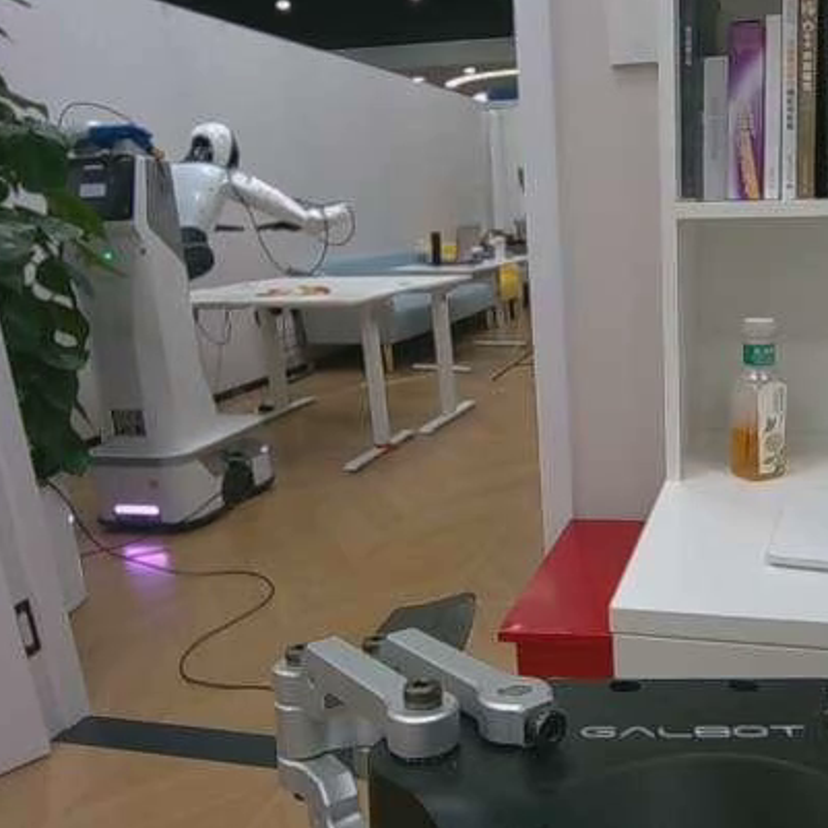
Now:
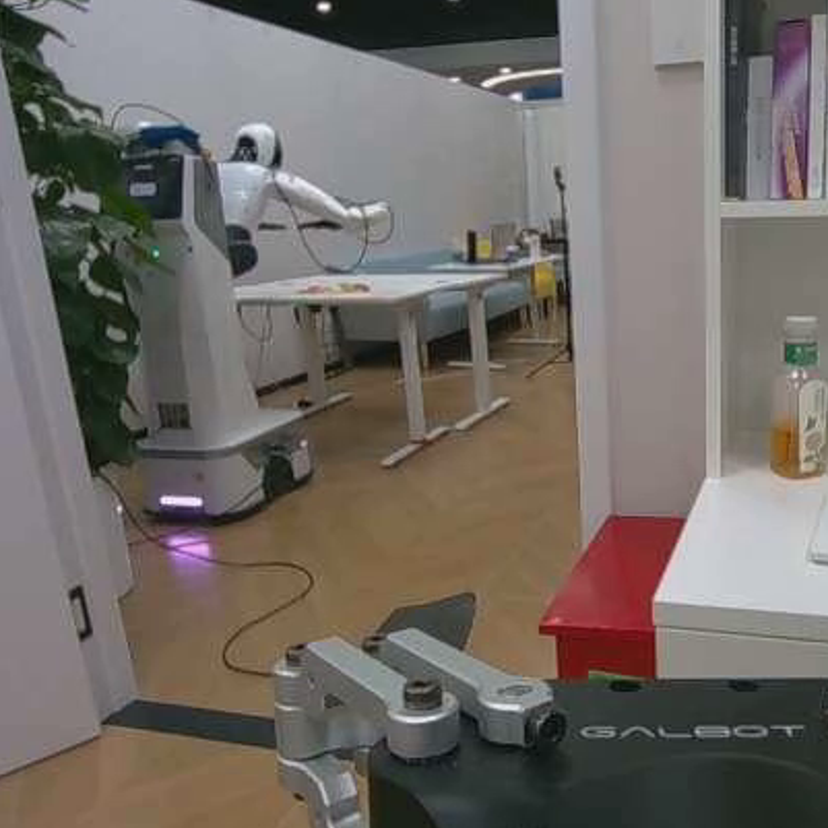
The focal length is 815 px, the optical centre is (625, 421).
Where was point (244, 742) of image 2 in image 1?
[204, 757]
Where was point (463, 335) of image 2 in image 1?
[427, 337]
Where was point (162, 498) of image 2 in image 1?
[116, 507]
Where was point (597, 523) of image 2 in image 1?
[559, 527]
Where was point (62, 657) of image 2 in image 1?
[11, 674]
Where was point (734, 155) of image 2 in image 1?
[690, 156]
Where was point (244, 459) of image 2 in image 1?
[202, 466]
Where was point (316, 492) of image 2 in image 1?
[278, 498]
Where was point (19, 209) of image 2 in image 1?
out of view
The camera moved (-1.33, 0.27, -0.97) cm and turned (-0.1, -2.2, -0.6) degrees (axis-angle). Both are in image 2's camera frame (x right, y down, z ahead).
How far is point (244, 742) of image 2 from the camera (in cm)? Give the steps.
In image 1: (204, 757)
Lens distortion: small
With the camera's turn undone = (204, 757) rotated by (0.1, 2.2, 0.6) degrees = (240, 745)
Disparity in x = 240 - 244 = -4 px, too small to triangulate
Depth by eye ~ 174.3 cm
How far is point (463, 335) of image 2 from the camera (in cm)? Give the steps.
In image 1: (427, 337)
Lens distortion: small
With the camera's turn undone = (427, 337) rotated by (0.1, 2.2, 0.6) degrees = (461, 334)
Disparity in x = 461 - 463 = -2 px, too small to triangulate
Depth by eye ~ 590.6 cm
